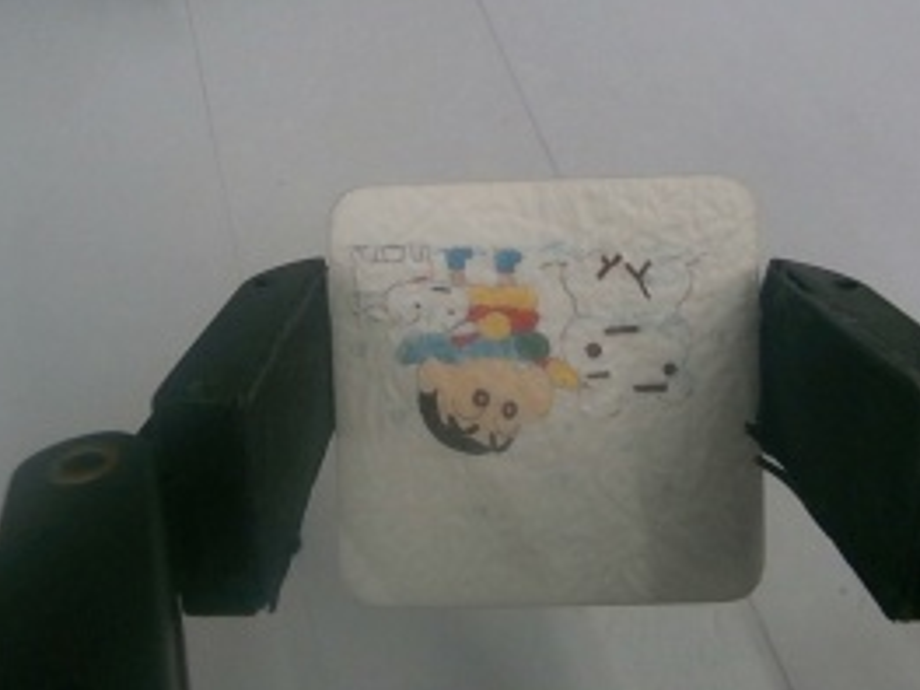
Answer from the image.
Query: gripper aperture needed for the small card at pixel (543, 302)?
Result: 48 mm
